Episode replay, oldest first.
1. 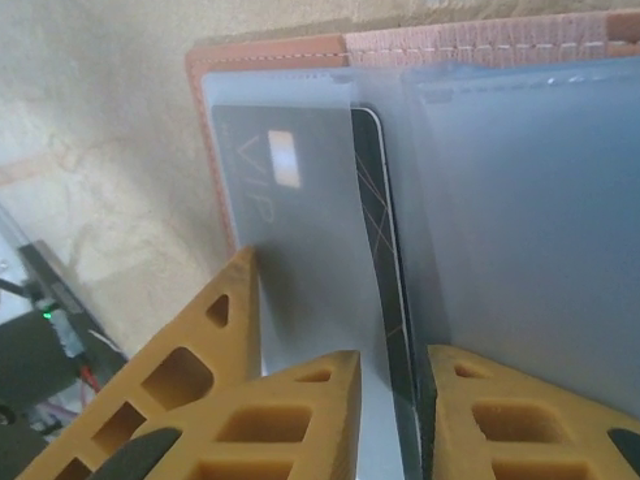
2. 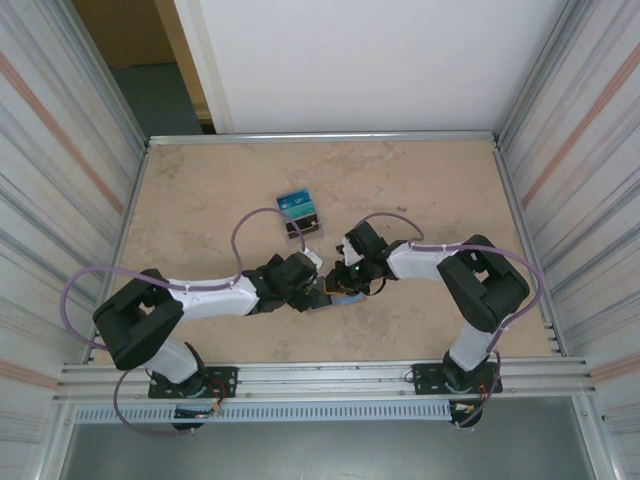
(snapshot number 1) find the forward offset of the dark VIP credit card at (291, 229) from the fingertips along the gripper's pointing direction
2.5 cm more.
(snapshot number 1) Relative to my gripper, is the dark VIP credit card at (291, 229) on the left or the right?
It's left for the dark VIP credit card at (291, 229).
